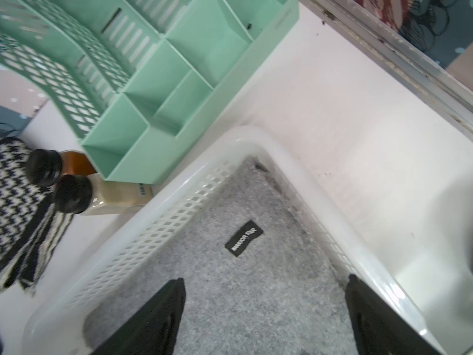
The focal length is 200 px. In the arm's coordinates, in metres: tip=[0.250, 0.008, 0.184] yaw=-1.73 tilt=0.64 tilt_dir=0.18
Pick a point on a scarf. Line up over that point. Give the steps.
Scarf: at (248, 292)
Going straight down, the gripper lands at: (296, 235)
Error right in the picture: about -0.042 m
Error up in the picture: about -0.044 m
Picture right, in the arm's axes = (cos(yaw), sin(yaw)) = (cos(-1.73), sin(-1.73)) = (-0.159, -0.987)
Picture up, in the arm's axes = (-sin(yaw), cos(yaw)) = (0.987, -0.159)
Move = error right * picture right + error up * picture up = -0.042 * (-0.159, -0.987) + (-0.044) * (0.987, -0.159) = (-0.037, 0.048) m
Target = tip + move = (0.250, 0.008) + (-0.037, 0.048) = (0.213, 0.056) m
Length of the move = sqrt((-0.037)^2 + 0.048^2) = 0.061 m
Already lined up (within 0.02 m)? 0.061 >= 0.02, so no
